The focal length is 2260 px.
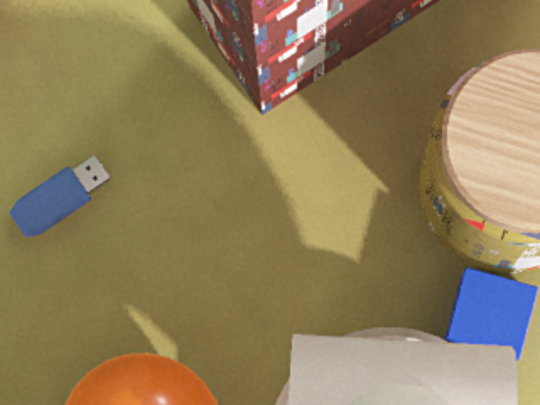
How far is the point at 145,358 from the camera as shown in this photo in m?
0.913

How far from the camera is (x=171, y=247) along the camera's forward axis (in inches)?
38.03

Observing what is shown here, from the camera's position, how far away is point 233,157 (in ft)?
3.187

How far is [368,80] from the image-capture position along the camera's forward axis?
976 millimetres

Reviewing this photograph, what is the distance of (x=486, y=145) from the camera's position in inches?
33.57

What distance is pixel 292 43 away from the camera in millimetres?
875

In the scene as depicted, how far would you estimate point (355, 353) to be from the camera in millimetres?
835
